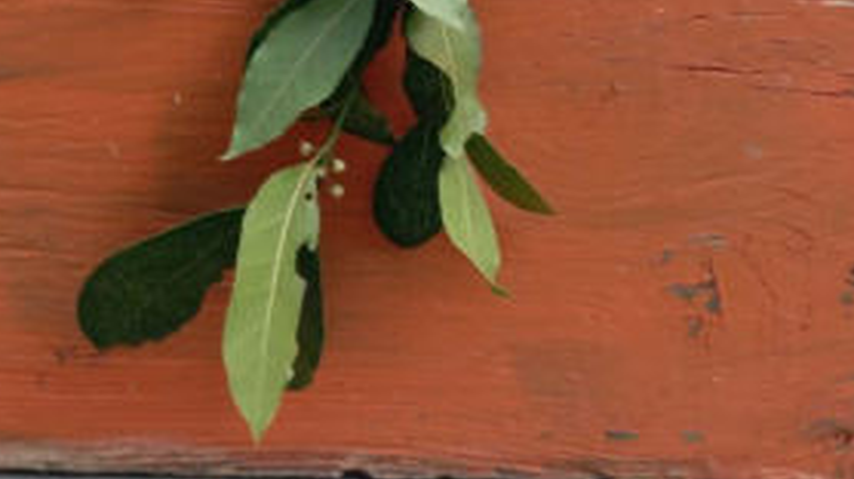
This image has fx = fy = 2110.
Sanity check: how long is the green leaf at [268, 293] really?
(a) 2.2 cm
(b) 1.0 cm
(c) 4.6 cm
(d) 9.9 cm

(d) 9.9 cm

